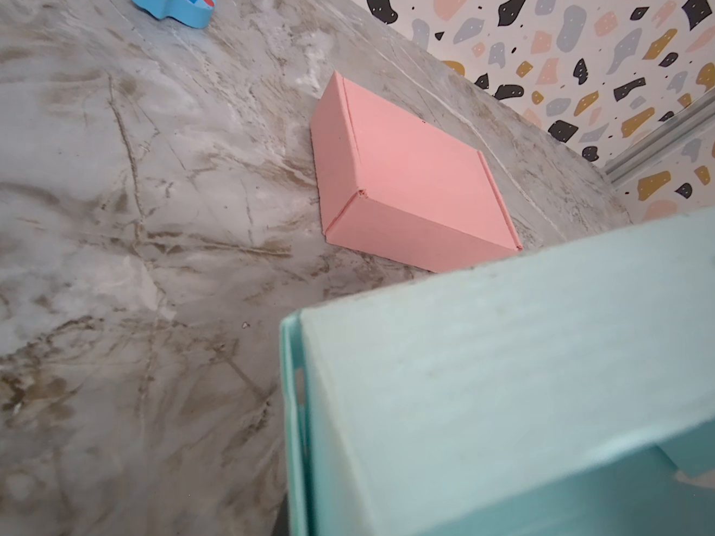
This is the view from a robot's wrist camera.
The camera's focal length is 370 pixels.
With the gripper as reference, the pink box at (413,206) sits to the right.
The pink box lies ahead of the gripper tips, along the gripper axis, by 7 inches.
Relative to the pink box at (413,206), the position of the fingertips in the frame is lower.
